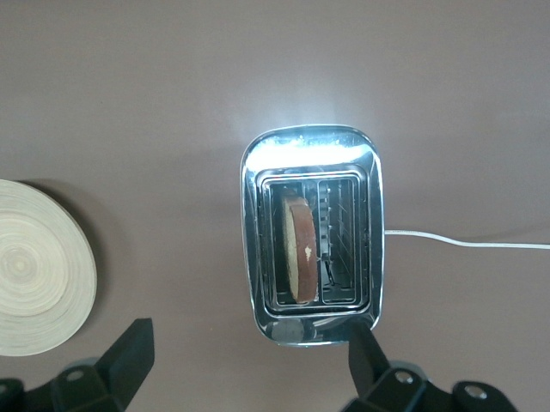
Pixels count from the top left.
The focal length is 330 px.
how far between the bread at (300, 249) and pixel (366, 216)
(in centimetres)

I get 10 cm.

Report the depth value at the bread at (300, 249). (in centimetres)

Looks like 31 cm.

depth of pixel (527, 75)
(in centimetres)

50 cm or so.

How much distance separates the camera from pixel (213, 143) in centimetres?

53 cm or so.

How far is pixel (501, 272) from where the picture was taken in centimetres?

About 55 cm from the camera.

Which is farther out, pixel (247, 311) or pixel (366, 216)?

Pixel (247, 311) lies farther out.

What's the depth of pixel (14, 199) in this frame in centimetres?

53 cm, roughly.

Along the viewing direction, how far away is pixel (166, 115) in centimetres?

52 cm.

